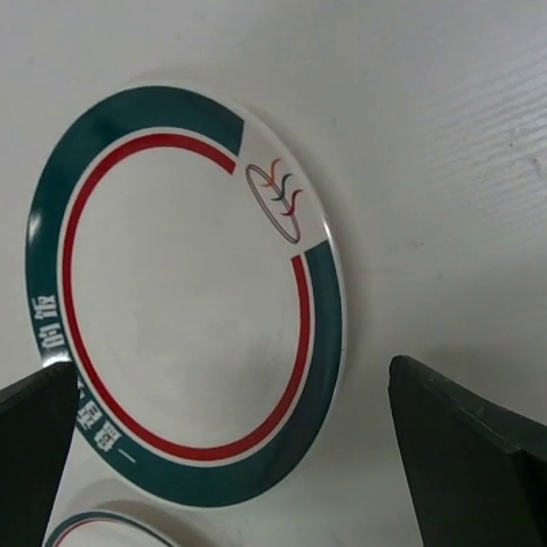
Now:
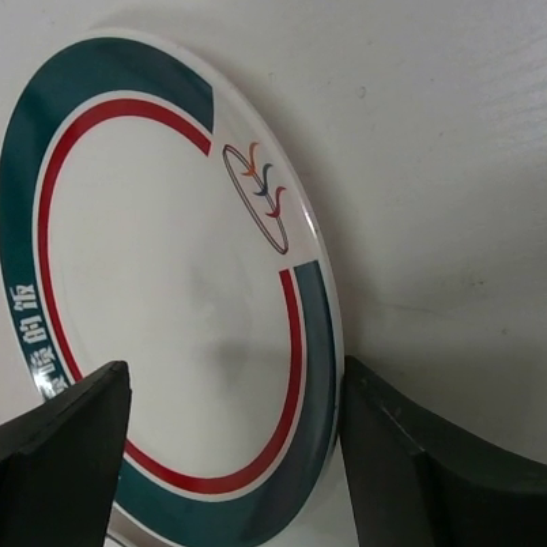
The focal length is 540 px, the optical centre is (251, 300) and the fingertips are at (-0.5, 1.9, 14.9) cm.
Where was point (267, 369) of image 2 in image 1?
[275, 341]
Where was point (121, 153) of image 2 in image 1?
[149, 178]
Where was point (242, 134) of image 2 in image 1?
[266, 153]
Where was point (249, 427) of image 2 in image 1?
[258, 394]
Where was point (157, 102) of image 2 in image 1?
[187, 135]
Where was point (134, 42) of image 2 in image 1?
[172, 88]
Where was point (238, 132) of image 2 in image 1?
[262, 153]
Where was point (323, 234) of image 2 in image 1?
[332, 224]
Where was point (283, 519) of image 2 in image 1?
[284, 469]
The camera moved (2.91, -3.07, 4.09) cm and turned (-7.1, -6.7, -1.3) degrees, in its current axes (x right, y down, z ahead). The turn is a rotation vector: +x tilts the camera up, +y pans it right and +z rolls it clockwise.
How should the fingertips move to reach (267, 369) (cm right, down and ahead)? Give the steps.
Same point in image 1: (275, 341)
Lens distortion: small
With the camera's turn undone = (275, 341) rotated by (7.1, 6.7, 1.3) degrees = (339, 275)
Disparity in y = 275 − 369 = -94 px
Pixels from centre = 275 − 300 = -25 px
Depth = (focal length × move down − pixels from centre × move ahead) / disparity = (540 × (-3.07) − (-25) × 4.09) / (-94) = (-1657.8 − (-102.25)) / (-94) = -1555.55 / (-94) = 16.5 cm
Right of the camera = (x − centre x) × depth / focal length = (267 − 251) × 16.5 / 540 = 0.5 cm
Down from the camera = (y − centre y) × depth / focal length = (369 − 300) × 16.5 / 540 = 2.1 cm
From the fingertips = (right, down, depth) − fingertips = (0.5, 2.1, 16.5) − (-0.5, 1.9, 14.9) = (1.0, 0.2, 1.6) cm
Is that point where the fingertips would close? maybe
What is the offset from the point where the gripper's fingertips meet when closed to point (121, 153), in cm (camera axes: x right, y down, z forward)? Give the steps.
Same point in image 1: (149, 178)
Lens distortion: small
With the camera's turn undone = (149, 178) rotated by (7.1, 6.7, 1.3) degrees = (214, 106)
Disparity in x = 214 − 121 = 93 px
Pixels from centre = 214 − 251 = -37 px
Depth = (focal length × move right − pixels from centre × move ahead) / disparity = (540 × 2.91 − (-37) × 4.09) / 93 = (1571.4 − (-151.33)) / 93 = 1722.73 / 93 = 18.5 cm
Right of the camera = (x − centre x) × depth / focal length = (121 − 251) × 18.5 / 540 = -4.5 cm
Down from the camera = (y − centre y) × depth / focal length = (153 − 300) × 18.5 / 540 = -5.0 cm
From the fingertips = (right, down, depth) − fingertips = (-4.5, -5.0, 18.5) − (-0.5, 1.9, 14.9) = (-4.0, -6.9, 3.6) cm
Is that point where the fingertips would close? no
